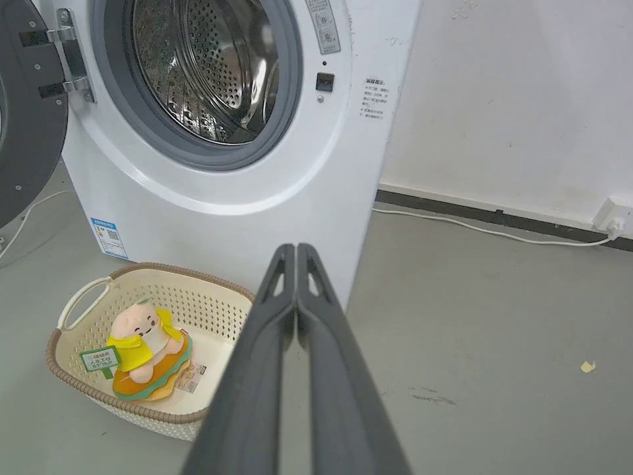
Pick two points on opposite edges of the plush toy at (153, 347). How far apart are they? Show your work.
Actual span ≈ 12.7 cm
Endpoints: (117, 352), (192, 343)
Apparent span = √((192 - 117)² + (352 - 343)²) = 76 px
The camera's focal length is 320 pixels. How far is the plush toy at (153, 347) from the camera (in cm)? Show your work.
Depth = focal length × actual span / apparent span = 320 × 12.7 / 76 = 53.5 cm
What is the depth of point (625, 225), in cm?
84.7
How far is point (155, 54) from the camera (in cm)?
59.9
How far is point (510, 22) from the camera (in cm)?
71.1
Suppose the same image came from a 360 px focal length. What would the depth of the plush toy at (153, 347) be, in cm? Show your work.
Depth = focal length × actual span / apparent span = 360 × 12.7 / 76 = 60.2 cm
